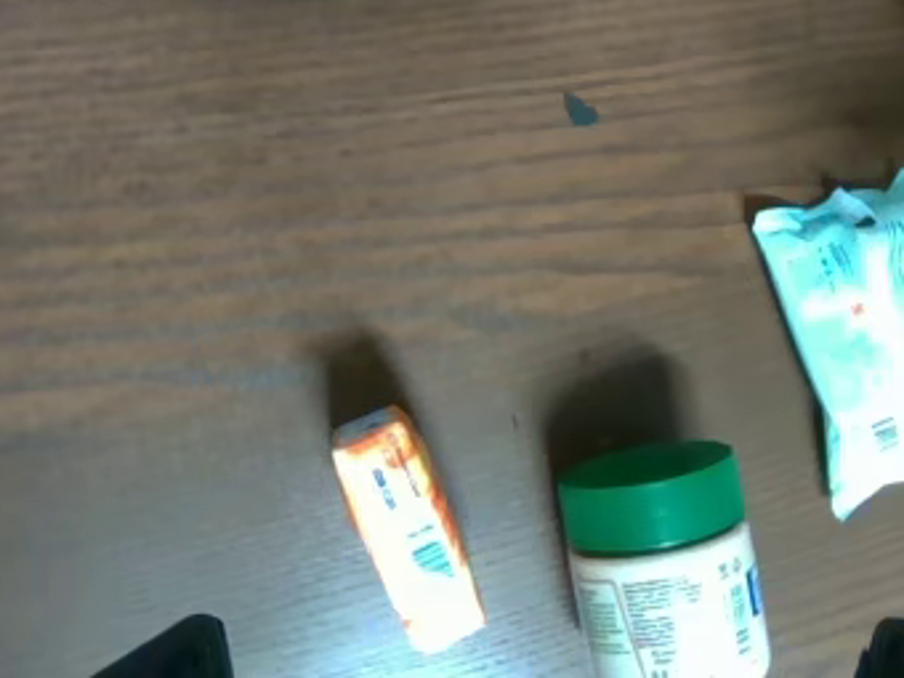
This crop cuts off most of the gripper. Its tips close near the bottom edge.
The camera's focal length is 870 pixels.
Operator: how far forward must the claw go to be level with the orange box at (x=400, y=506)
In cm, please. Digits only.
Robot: 16
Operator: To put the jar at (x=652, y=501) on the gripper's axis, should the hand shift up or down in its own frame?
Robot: down
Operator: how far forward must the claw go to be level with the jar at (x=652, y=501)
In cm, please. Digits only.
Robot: 17
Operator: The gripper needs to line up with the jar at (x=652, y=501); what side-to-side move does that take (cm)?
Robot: right: 4
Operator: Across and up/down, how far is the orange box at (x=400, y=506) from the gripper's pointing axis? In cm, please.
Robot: left: 4 and down: 9
